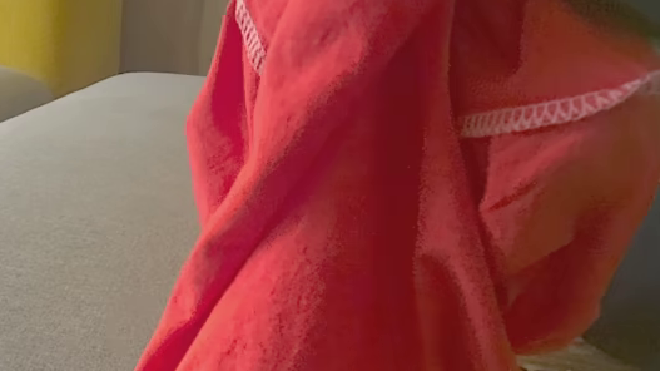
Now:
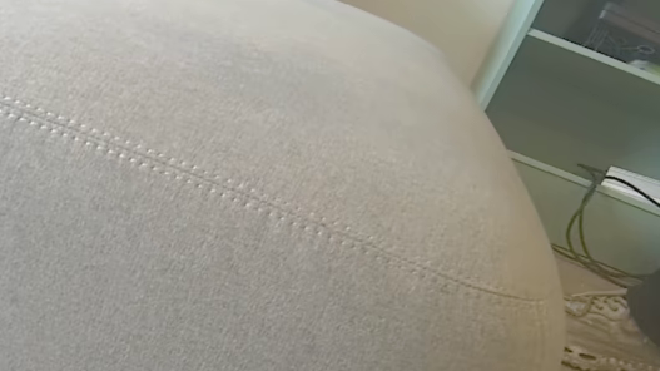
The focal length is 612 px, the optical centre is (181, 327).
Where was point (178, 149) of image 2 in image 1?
out of view
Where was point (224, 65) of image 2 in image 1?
[51, 269]
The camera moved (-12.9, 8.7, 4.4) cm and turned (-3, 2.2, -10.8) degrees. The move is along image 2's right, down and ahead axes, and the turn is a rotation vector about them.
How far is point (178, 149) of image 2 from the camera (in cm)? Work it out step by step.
Same point in image 1: out of view, so can't triangulate
Depth ≈ 33.9 cm
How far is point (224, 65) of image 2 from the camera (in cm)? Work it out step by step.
Same point in image 1: (51, 269)
Lens distortion: small
Without the rotation = (51, 269) rotated by (3, -2.2, 10.8) degrees = (42, 210)
Disparity in x = 42 - 224 = -182 px
Pixels from centre = 42 - 181 = -139 px
Depth = (focal length * move right - pixels from centre * move ahead) / disparity = (612 * (-12.9) - (-139) * 4.4) / (-182) = (-7894.8 - (-611.6)) / (-182) = -7283.2 / (-182) = 40.0 cm
